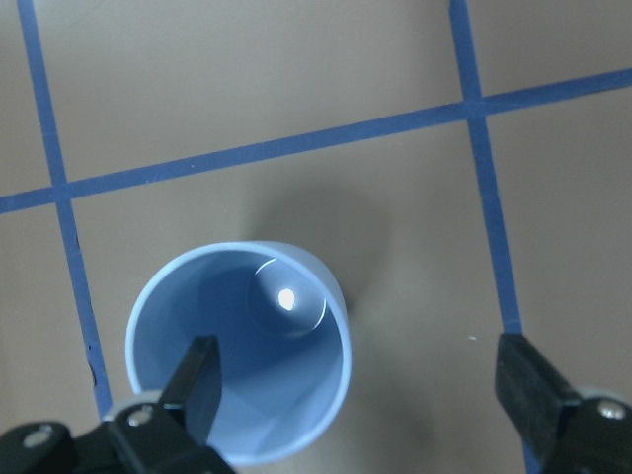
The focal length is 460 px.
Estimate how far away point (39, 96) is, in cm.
26.8
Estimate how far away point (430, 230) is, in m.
0.253
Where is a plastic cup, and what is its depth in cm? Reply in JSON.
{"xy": [267, 296], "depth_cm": 26.0}
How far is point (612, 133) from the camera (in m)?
0.241
